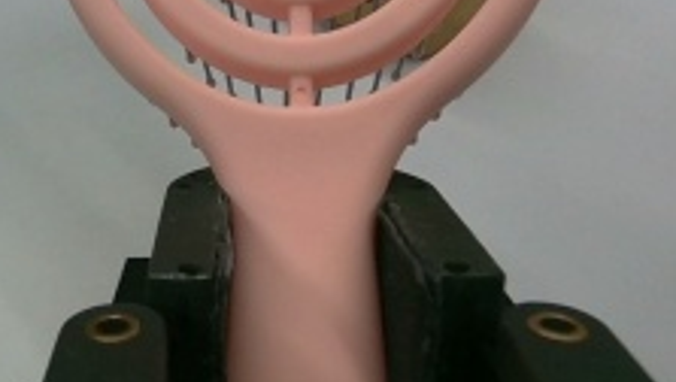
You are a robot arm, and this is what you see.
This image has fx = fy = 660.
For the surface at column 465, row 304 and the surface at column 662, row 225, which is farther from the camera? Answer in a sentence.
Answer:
Of the two, the surface at column 465, row 304 and the surface at column 662, row 225, the farther is the surface at column 662, row 225.
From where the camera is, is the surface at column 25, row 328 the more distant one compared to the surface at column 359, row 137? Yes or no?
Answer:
Yes.
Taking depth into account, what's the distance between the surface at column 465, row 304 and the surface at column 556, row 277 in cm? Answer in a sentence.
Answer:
The distance from the surface at column 465, row 304 to the surface at column 556, row 277 is 14.9 cm.
